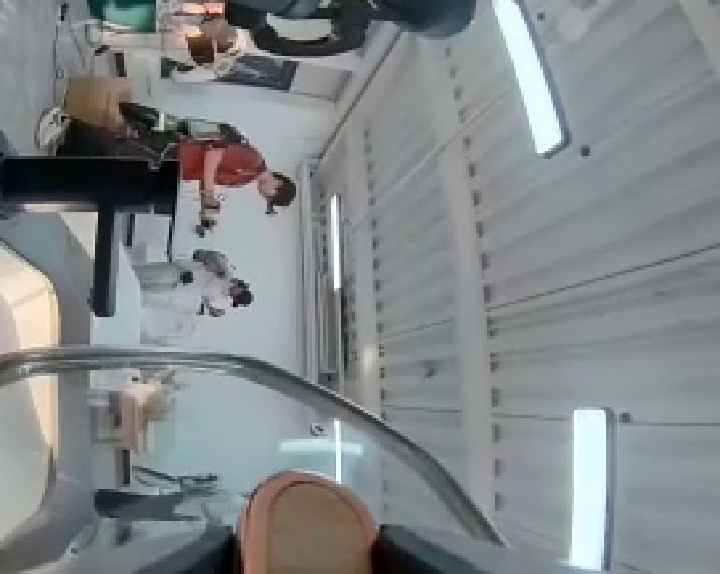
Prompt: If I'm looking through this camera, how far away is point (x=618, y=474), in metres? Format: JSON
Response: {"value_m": 1.718}

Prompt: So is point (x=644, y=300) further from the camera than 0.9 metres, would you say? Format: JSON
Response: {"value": true}

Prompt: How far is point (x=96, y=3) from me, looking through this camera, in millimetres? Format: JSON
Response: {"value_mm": 2227}

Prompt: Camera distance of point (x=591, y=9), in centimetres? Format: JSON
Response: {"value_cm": 167.4}

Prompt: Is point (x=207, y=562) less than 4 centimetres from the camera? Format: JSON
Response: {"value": false}

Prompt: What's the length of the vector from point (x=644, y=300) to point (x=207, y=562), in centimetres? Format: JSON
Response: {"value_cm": 216.3}

